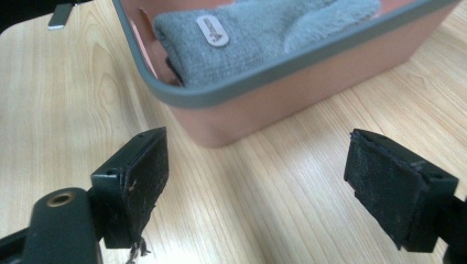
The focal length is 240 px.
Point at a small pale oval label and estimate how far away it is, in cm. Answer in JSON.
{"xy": [216, 35], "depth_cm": 17.6}
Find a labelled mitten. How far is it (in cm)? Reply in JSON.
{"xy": [325, 22], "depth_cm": 18.6}
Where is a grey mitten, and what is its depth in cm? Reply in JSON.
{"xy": [257, 21], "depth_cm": 18.9}
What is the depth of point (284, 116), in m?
0.21
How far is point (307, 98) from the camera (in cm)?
20.5
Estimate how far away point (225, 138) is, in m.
0.20
